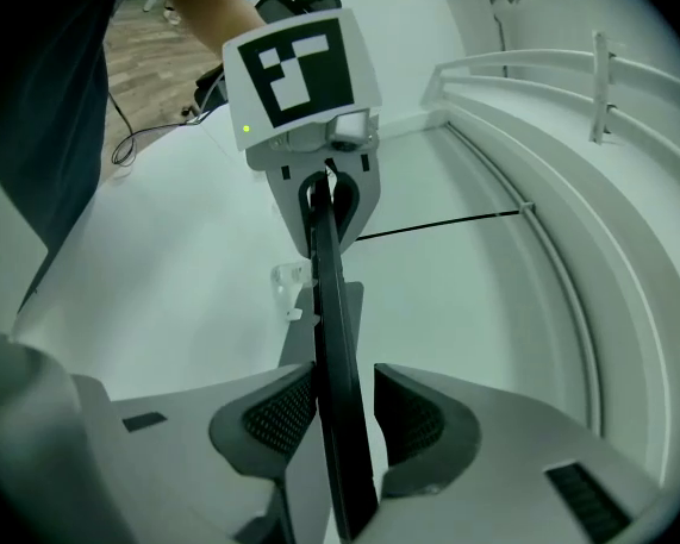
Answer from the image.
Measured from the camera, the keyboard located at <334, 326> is 105mm away.
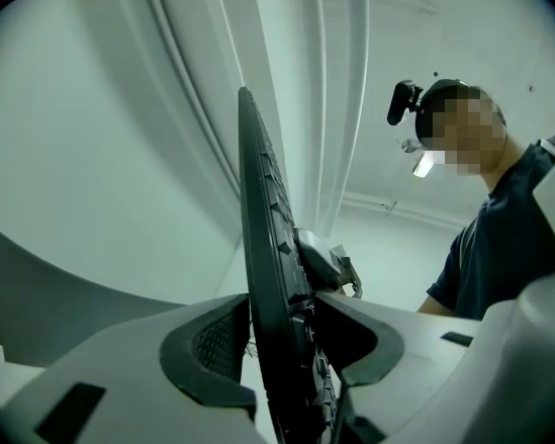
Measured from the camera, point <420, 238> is 1829mm away.
